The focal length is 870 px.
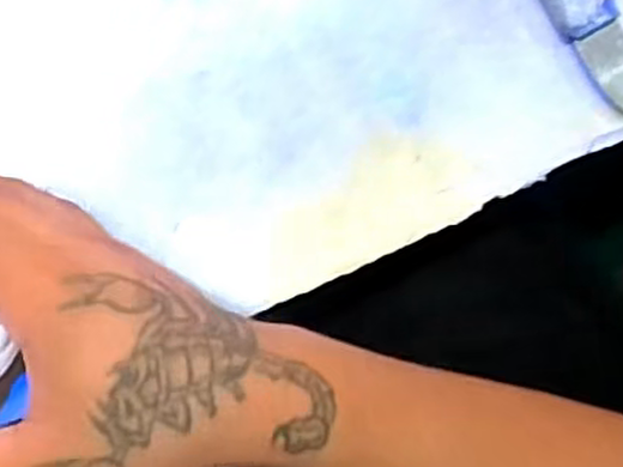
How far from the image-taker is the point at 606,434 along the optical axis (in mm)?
336

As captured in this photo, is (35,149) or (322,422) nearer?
(322,422)

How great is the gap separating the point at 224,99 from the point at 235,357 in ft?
0.442

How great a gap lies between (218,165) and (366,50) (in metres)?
0.083

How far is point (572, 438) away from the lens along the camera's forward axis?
332mm

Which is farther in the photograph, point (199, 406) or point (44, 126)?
point (44, 126)

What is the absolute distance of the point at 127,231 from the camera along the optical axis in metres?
0.383

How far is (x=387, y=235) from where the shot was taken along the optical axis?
0.392 meters

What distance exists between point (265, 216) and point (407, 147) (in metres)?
0.070

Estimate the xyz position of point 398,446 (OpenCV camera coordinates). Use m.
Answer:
(0.029, 0.072, 0.310)

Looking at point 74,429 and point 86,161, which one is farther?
point 86,161

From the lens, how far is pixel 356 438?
0.305 meters

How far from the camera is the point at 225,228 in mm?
388

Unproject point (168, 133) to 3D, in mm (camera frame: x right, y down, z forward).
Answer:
(-65, -45, 387)

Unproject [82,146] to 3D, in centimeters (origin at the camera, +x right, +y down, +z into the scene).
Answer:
(-10.4, -3.9, 38.5)

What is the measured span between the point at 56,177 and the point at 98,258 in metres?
0.104

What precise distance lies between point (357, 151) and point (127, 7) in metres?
0.123

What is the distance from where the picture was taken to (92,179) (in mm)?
385

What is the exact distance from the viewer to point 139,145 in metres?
0.386

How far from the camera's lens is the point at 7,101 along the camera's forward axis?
381 mm

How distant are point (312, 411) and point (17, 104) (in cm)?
19.5
